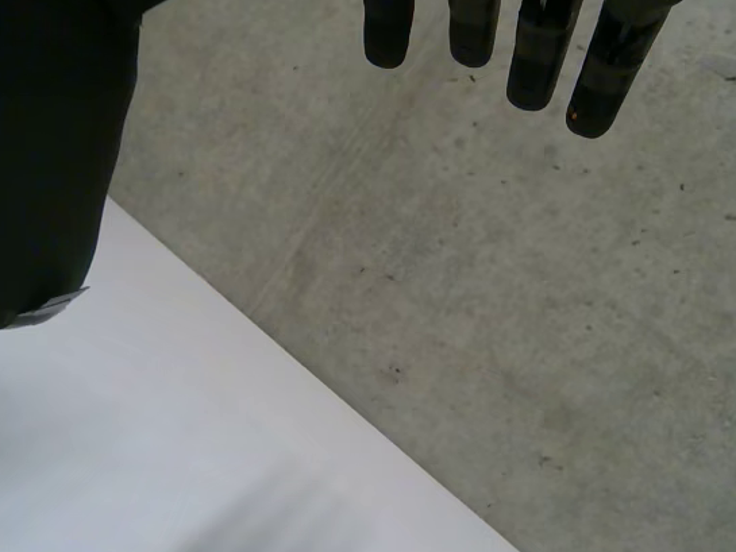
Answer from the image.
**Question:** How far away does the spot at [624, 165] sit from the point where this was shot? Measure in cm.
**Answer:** 58.9 cm

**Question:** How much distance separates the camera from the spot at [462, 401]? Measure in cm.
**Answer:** 66.0 cm

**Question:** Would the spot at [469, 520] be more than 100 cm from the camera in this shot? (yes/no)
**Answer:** no

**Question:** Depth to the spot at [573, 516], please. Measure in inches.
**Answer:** 24.6 in

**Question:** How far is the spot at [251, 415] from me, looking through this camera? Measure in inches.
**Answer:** 21.4 in

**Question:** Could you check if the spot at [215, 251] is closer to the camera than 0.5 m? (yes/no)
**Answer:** no

